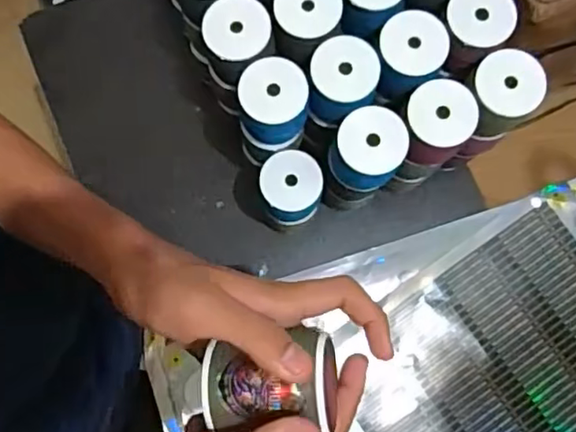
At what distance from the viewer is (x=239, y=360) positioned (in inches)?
12.43

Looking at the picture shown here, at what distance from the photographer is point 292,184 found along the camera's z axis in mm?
533

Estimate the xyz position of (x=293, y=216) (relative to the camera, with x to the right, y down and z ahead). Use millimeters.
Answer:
(5, 0, 576)

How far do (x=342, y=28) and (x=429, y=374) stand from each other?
359 millimetres

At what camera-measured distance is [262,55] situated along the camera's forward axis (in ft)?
1.59

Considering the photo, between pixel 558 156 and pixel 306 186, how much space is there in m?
0.59

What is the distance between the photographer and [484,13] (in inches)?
19.30

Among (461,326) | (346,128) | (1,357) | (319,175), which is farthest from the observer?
(461,326)

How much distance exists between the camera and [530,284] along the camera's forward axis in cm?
64.7

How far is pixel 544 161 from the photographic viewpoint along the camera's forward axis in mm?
965

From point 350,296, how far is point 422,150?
0.633ft

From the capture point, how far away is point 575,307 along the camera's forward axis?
642 mm

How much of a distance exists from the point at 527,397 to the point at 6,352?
51.2 centimetres

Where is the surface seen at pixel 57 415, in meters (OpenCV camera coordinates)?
(-0.129, 0.111, 0.334)

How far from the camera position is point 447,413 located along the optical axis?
62.3 cm

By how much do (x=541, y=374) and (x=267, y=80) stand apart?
415 millimetres

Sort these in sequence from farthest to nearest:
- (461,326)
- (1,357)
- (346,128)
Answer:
(461,326), (346,128), (1,357)

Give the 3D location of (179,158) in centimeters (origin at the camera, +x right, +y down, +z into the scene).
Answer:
(-12.0, -6.4, 66.4)

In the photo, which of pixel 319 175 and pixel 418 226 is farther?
pixel 418 226

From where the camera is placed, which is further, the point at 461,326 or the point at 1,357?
the point at 461,326

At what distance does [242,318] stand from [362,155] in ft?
0.73

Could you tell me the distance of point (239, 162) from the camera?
2.196 ft

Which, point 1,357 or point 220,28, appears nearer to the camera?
point 1,357
